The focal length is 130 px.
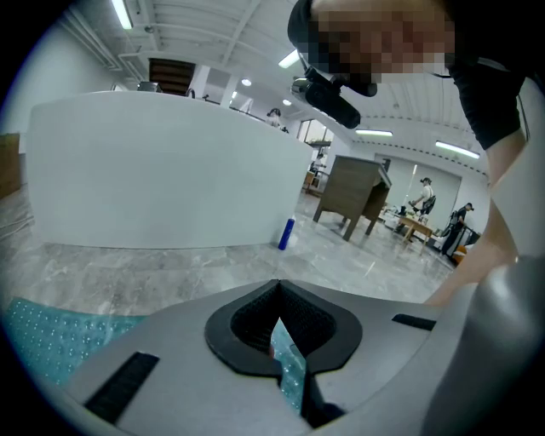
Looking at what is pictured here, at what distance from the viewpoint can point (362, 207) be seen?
97.7cm

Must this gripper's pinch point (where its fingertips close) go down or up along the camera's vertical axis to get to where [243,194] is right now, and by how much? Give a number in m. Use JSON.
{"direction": "up", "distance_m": 0.147}

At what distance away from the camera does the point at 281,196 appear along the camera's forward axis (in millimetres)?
629

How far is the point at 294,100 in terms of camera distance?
3.018 meters

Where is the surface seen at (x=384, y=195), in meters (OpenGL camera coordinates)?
(1.392, 0.277, -1.340)

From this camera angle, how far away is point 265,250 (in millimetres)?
636

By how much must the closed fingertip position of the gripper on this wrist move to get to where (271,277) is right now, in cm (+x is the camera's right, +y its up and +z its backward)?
(-2.4, -18.4, -37.0)

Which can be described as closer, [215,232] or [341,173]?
[215,232]

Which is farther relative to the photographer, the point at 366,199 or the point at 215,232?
the point at 366,199

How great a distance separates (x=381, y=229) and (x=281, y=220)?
2816mm

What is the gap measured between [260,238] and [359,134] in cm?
562.5

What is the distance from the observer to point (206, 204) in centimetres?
45.6

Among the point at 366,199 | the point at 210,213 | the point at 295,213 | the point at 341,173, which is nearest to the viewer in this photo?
the point at 210,213

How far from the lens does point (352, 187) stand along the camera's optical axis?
105.7 cm

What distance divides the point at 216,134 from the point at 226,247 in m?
0.467

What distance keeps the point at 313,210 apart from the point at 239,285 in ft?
5.588

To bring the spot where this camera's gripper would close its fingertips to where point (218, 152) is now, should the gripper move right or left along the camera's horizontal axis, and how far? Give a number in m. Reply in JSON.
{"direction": "left", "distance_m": 0.207}

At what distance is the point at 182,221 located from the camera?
0.430 m

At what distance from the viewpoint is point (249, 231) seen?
2.010 feet

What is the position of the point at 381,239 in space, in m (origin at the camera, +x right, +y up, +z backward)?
(1.525, -0.324, -1.518)

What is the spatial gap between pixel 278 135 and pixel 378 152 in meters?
5.637

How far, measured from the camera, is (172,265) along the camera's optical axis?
37.3 cm

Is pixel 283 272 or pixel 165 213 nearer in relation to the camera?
pixel 165 213

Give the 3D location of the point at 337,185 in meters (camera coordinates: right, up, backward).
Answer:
(0.615, 0.315, -1.178)

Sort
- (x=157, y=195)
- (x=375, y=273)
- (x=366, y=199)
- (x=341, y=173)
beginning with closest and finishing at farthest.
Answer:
(x=157, y=195) < (x=375, y=273) < (x=366, y=199) < (x=341, y=173)

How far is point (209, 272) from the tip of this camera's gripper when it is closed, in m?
0.412

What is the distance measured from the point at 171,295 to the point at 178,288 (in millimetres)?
32
